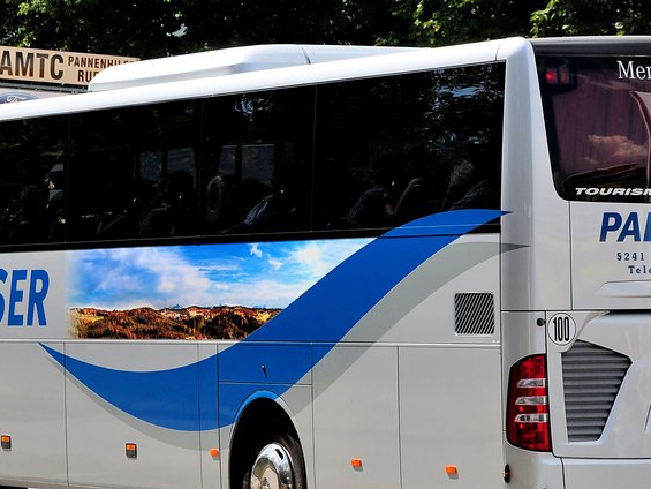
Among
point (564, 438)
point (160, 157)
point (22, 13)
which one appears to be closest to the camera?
point (564, 438)

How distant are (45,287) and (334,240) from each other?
3753 millimetres

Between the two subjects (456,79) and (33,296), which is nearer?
(456,79)

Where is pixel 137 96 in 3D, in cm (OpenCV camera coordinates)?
(-151, -119, 1475)

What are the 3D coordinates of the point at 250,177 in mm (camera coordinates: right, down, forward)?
(-548, -493, 13474)

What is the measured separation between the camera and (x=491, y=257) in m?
11.4

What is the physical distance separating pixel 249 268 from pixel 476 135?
2.53m

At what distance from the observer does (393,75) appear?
40.8 ft

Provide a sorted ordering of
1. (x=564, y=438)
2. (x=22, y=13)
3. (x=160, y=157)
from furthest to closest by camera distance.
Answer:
(x=22, y=13)
(x=160, y=157)
(x=564, y=438)

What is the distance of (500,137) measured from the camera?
11.4 m

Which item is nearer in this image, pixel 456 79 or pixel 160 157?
pixel 456 79

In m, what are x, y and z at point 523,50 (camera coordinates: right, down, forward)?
(1.23, -1.21, 11.44)

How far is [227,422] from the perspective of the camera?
13.8 metres

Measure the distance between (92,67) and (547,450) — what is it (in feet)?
64.6

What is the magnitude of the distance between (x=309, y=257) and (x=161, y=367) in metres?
2.08

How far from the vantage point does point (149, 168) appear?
1443cm

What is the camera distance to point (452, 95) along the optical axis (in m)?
11.9

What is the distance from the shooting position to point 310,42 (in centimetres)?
4247

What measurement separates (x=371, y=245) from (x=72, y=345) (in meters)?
3.88

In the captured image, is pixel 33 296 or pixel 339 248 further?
pixel 33 296

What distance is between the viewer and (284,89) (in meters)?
13.4

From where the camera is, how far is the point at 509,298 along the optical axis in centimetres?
1129

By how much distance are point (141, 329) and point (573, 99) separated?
15.1 ft
